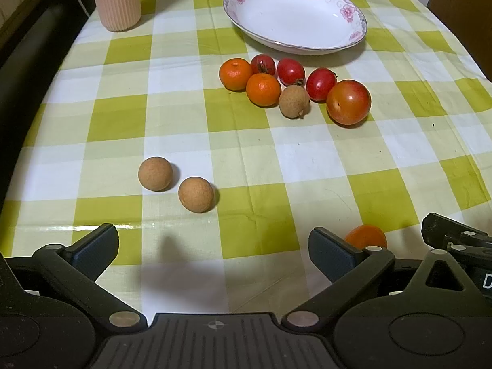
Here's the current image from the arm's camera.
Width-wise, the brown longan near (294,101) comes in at 2.9 cm.
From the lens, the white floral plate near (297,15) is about 36.3 cm away.
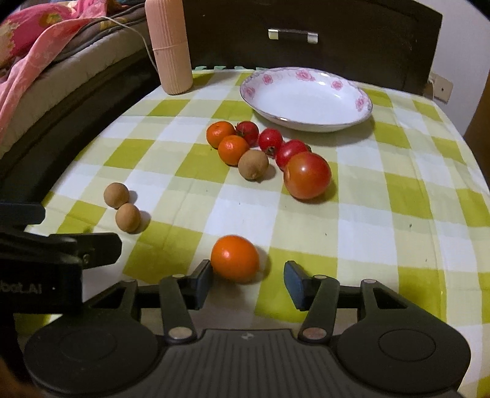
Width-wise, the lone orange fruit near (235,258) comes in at 3.1 cm.
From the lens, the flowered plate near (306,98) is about 30.2 cm away.
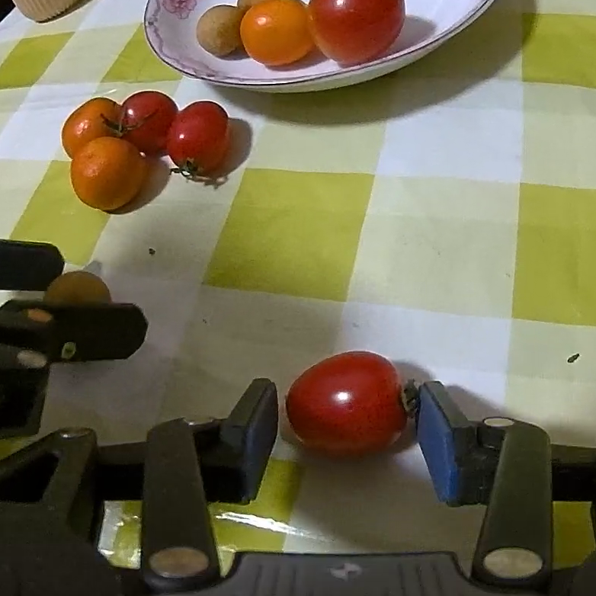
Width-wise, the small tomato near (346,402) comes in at 2.9 cm.
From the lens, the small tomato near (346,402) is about 13.0 cm away.
